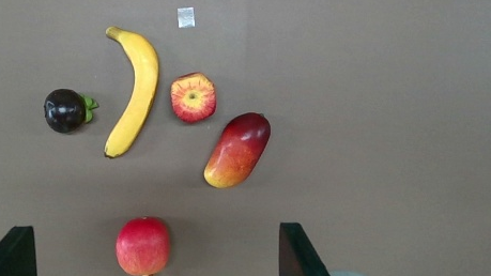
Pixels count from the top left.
- planar end effector move to the apple at 194,91: right: 0.020 m, up: 0.008 m
- L/R of the banana w.r.t. gripper: left
- viewer distance to the banana: 0.594 m
- Aim at the banana image vertical direction: up
- end effector to the apple at 194,91 axial: 0.402 m
